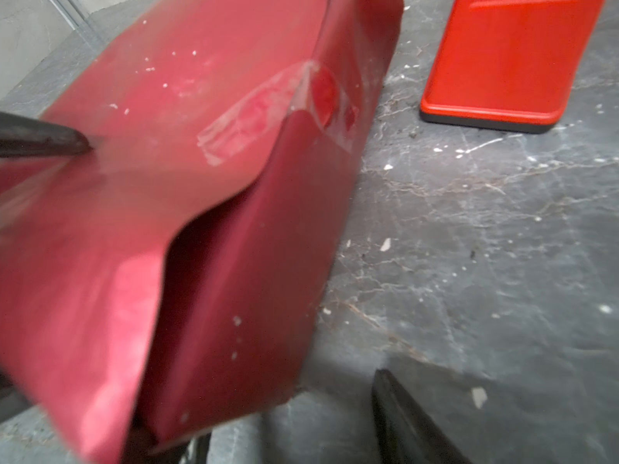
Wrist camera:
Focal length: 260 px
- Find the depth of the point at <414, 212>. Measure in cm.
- Around 13.1cm.
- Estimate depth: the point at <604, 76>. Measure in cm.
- The point at <604, 76> sits about 14.1cm away.
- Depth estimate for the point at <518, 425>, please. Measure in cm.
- I'd say 8.7cm.
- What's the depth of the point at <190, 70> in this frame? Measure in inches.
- That's 3.9in.
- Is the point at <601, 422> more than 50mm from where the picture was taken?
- yes
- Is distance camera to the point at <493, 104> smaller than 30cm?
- yes
